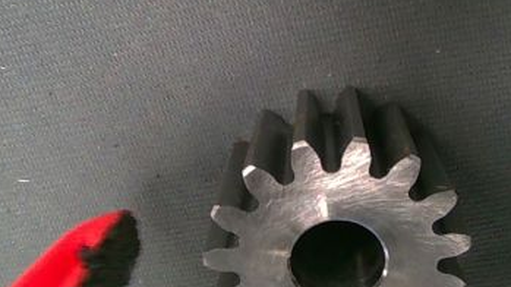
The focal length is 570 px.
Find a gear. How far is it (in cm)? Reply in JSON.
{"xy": [331, 205], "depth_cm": 8.5}
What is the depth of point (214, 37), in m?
0.101
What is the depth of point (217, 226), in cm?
9.2
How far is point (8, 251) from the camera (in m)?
0.115
